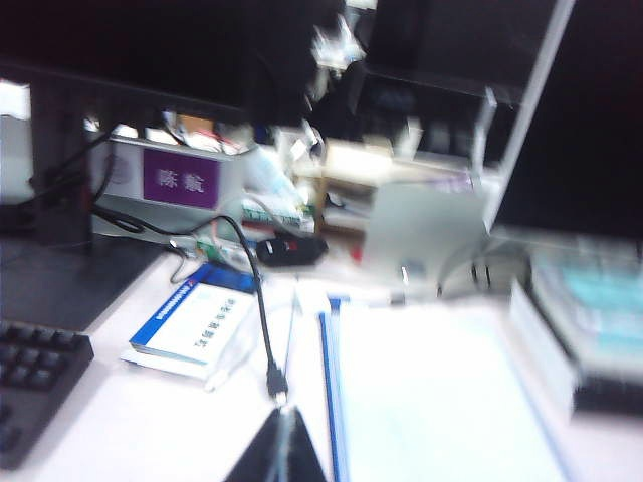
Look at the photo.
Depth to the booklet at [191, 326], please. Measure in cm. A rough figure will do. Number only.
53
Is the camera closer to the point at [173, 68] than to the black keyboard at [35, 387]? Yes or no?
No.
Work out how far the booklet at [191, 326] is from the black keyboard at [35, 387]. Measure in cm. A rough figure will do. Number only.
16
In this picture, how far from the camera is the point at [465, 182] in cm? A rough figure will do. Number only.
75
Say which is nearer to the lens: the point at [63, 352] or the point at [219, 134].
point at [63, 352]
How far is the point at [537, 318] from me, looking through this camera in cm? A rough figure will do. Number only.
61
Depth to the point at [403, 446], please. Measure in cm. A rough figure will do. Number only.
45
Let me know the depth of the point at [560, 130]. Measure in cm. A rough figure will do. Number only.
46
